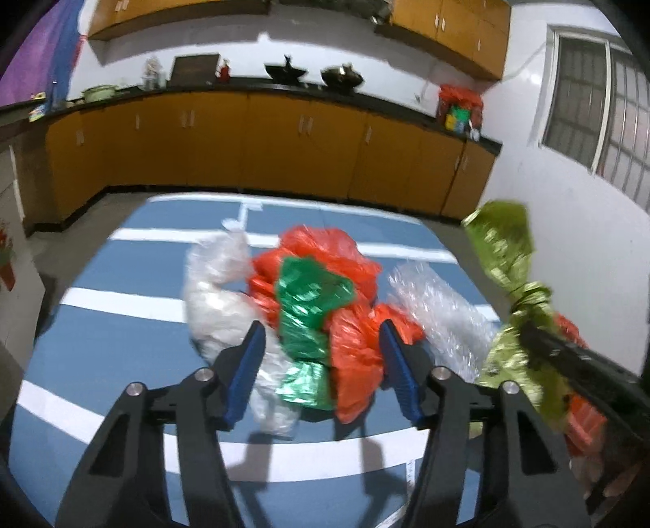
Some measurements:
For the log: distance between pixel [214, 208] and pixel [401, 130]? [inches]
It comes to 59.3 inches.
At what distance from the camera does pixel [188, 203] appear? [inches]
The camera is 14.8 inches from pixel [188, 203].
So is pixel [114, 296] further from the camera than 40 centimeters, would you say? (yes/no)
No
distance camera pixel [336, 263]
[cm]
23.3 centimeters.
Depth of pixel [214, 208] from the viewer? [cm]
Close to 37.8 centimeters.
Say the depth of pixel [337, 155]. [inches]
About 59.4 inches.
